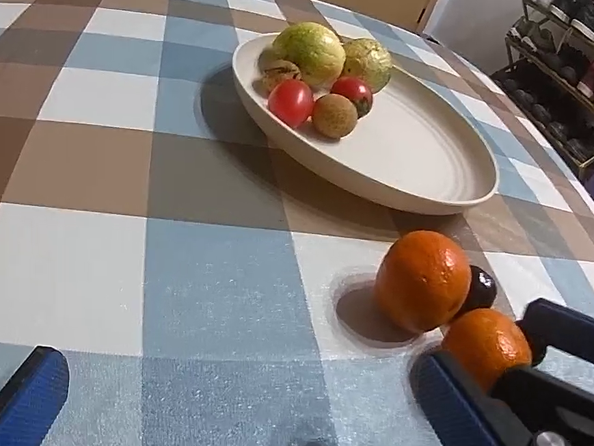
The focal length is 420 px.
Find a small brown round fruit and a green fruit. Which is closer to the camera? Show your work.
Small brown round fruit: pixel (335, 116), depth ~ 28.2 cm
Green fruit: pixel (312, 45), depth ~ 31.3 cm
Comparison: 28.2 < 31.3
Closer to the camera: small brown round fruit
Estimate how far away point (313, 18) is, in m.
0.529
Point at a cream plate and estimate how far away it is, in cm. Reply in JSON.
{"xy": [411, 153], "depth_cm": 31.1}
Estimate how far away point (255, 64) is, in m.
0.337
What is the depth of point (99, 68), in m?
0.296
